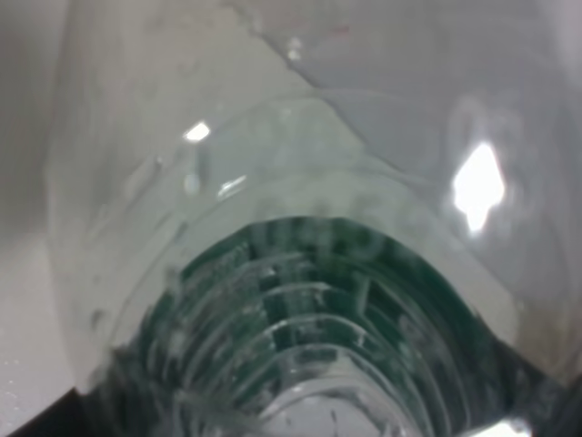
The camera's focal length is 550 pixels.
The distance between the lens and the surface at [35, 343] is 20.2 cm.
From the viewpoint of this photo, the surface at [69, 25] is 21.6 cm away.
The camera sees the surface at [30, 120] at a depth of 20.5 cm.
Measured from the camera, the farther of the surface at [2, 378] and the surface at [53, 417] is the surface at [2, 378].
